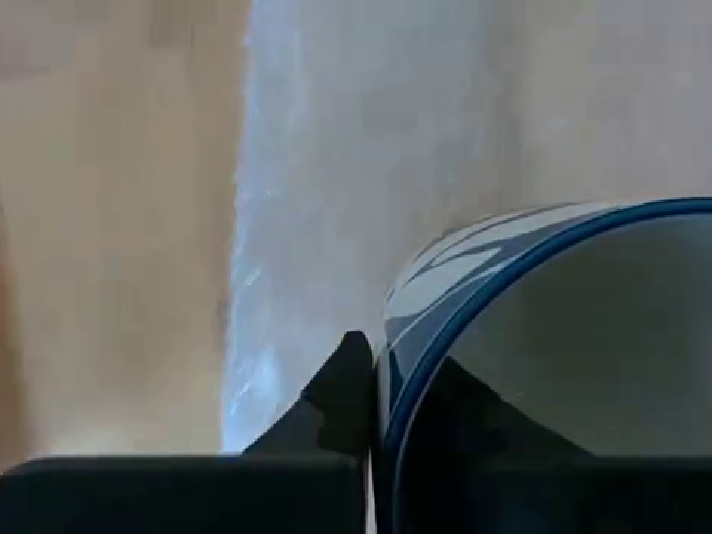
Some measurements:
### How far is pixel [536, 31] from where the picture was taken?
(1) 19.5 centimetres
(2) 29.1 centimetres
(1)

### Is pixel [571, 109] more remote from the camera than pixel [462, 393]?
(1) No
(2) Yes
(2)

### Pixel [61, 150] is how far from the camera?
(1) 20.8 centimetres
(2) 43.8 centimetres
(1)

### Compute the depth of pixel [193, 392] in camera coordinates.
(1) 10.5 centimetres
(2) 43.9 centimetres
(3) 21.5 centimetres
(3)

### What distance is pixel [193, 298] from the camera at?
(1) 53.8 centimetres
(2) 21.1 centimetres
(3) 85.9 centimetres
(4) 33.7 centimetres
(2)

